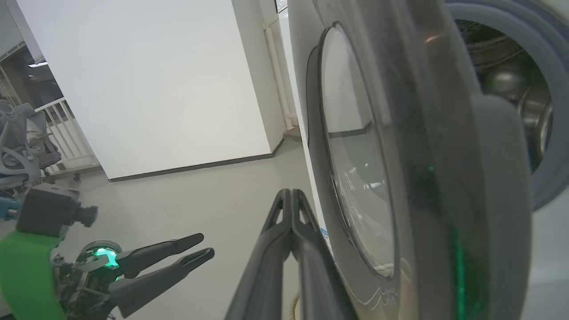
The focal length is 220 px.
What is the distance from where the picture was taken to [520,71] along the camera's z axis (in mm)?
434

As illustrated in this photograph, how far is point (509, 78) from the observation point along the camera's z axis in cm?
45.8

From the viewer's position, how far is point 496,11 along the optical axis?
19.9 centimetres
